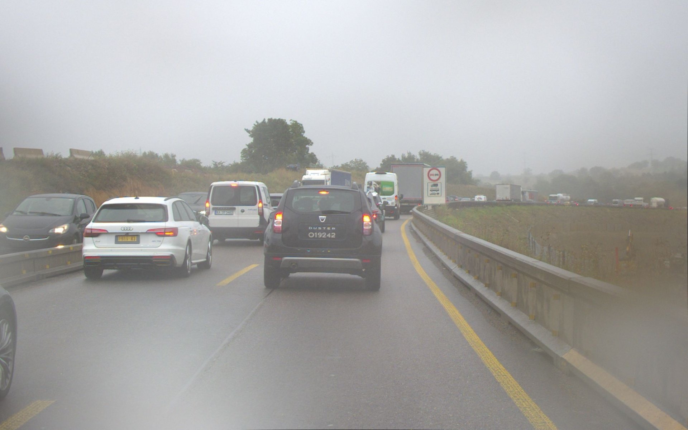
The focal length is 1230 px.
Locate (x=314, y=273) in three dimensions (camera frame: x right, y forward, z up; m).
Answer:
(-0.40, 18.15, -0.93)

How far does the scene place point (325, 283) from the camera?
18.1 meters

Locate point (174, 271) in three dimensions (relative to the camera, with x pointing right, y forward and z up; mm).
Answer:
(-2751, 20214, -988)

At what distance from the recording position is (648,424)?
7803 millimetres

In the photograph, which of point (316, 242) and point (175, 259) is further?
point (175, 259)

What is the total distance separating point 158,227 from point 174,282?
0.96 m

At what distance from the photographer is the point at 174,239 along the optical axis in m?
20.3

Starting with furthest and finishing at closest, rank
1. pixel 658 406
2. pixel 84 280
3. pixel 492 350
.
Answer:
pixel 84 280
pixel 492 350
pixel 658 406

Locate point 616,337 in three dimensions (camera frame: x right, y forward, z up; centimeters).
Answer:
(201, 897, -92)

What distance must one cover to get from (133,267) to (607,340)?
1210 cm

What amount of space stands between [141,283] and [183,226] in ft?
3.76

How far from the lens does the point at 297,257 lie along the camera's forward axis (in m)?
18.1

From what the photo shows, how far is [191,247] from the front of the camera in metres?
20.6

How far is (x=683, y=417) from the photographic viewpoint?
7176 mm

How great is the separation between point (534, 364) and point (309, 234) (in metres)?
7.41

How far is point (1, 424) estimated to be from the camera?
796 centimetres

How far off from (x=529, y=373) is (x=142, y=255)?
10703 mm

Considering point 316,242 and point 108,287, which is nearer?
point 316,242

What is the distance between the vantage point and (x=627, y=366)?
8734mm

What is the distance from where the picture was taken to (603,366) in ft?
31.2

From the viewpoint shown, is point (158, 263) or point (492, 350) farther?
point (158, 263)

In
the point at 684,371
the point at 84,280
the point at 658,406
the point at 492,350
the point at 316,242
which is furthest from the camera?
the point at 84,280

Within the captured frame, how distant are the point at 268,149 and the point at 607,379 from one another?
31.6 feet
